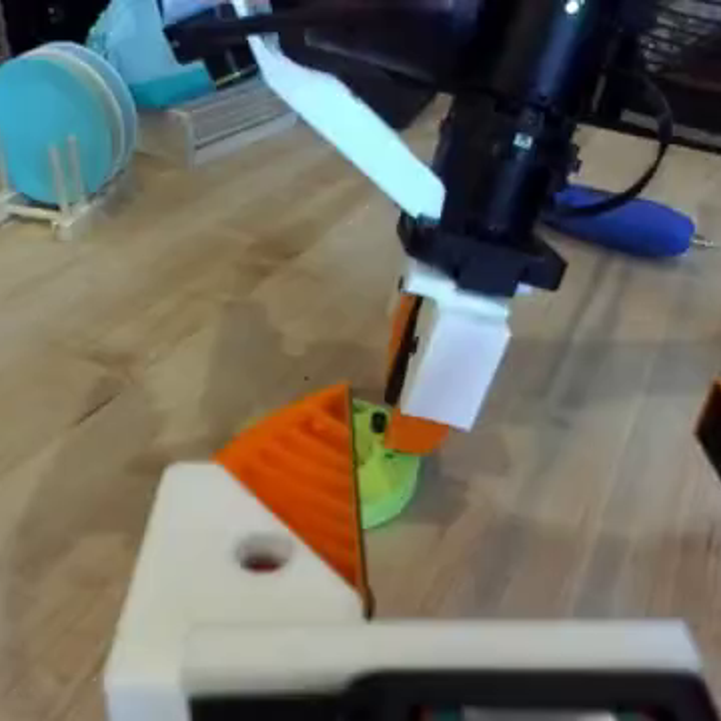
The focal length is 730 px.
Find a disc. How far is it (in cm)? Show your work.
Location: (381, 477)
Edge pixels: (384, 405), (391, 519)
Apparent span = √((391 - 384)² + (519 - 405)²) = 114 px
Real span ≈ 6.1 cm
Depth = focal length × real span / apparent span = 730 × 6.1 / 114 = 39.1 cm
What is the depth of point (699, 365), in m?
0.511
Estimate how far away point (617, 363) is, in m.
0.506
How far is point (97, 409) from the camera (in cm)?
42.6
